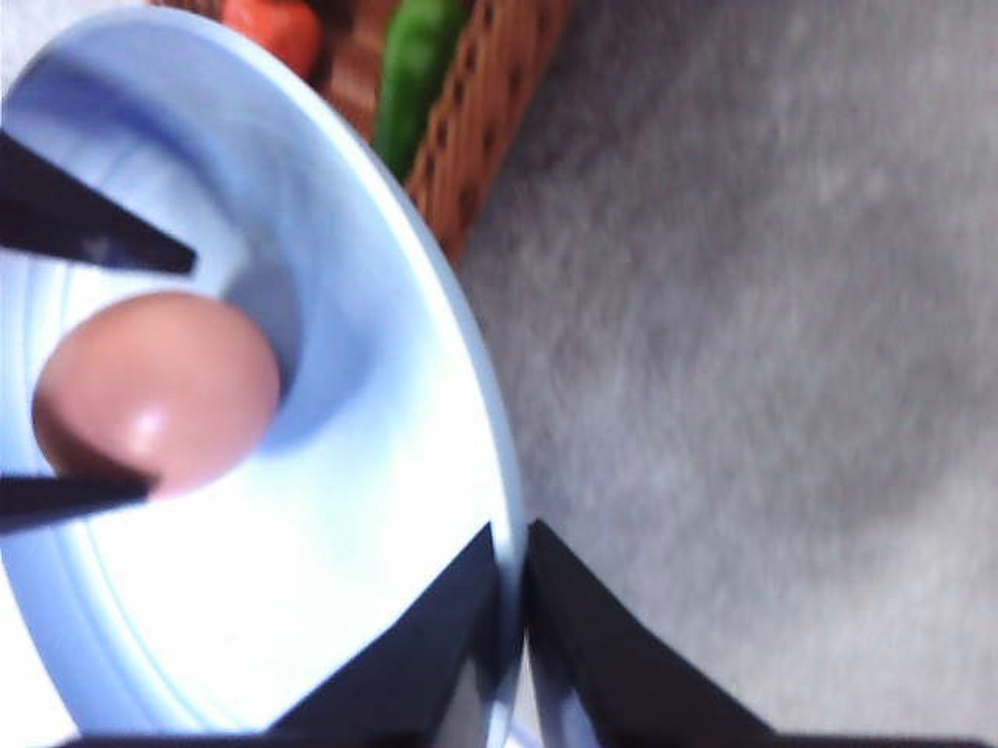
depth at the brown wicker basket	20.8 cm.
